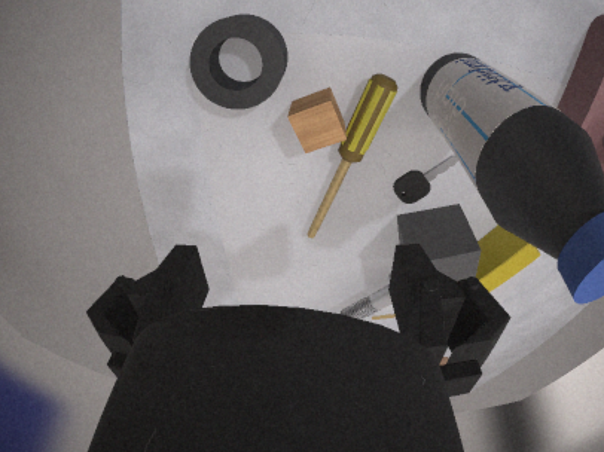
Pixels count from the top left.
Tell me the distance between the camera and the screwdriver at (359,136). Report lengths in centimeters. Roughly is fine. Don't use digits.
Eighteen centimetres.
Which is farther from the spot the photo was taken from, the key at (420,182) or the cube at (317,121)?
The key.
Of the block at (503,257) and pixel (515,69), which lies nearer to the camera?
Pixel (515,69).
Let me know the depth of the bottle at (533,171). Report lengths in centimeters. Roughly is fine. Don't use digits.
Eight centimetres.
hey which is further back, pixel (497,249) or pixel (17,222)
Pixel (17,222).
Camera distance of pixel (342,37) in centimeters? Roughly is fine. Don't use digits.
Fifteen centimetres.
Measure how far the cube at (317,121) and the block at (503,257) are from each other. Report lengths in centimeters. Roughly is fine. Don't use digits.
Twenty centimetres.
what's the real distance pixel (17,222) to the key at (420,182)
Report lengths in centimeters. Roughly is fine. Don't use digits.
Two hundred twenty-six centimetres.
